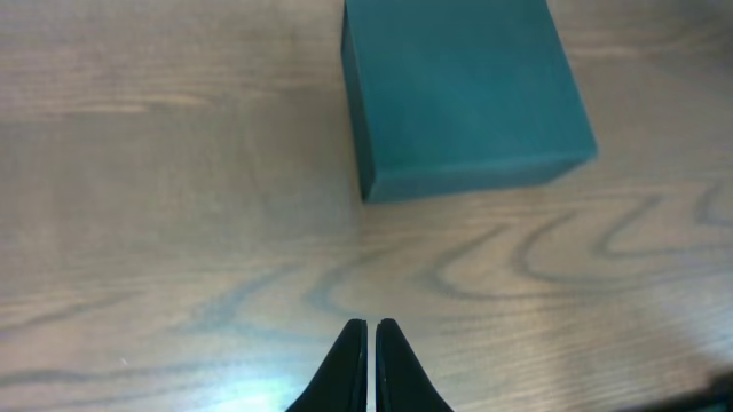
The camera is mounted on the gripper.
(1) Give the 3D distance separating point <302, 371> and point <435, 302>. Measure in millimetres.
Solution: Close to 138 millimetres.
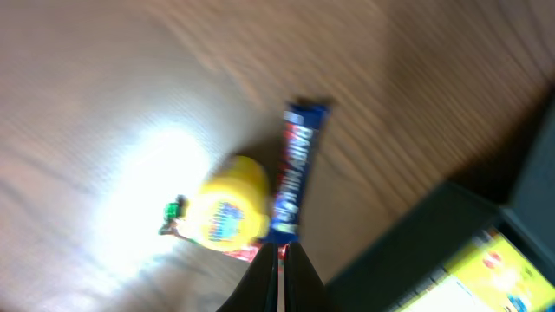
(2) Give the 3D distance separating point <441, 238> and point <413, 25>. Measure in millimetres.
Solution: Close to 194 millimetres.
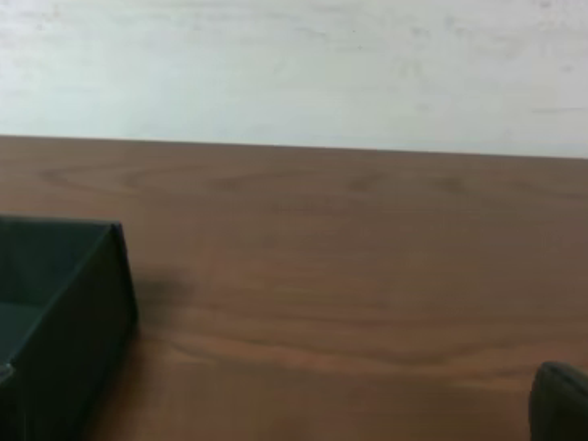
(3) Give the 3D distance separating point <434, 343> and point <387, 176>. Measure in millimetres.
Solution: Close to 245 millimetres.
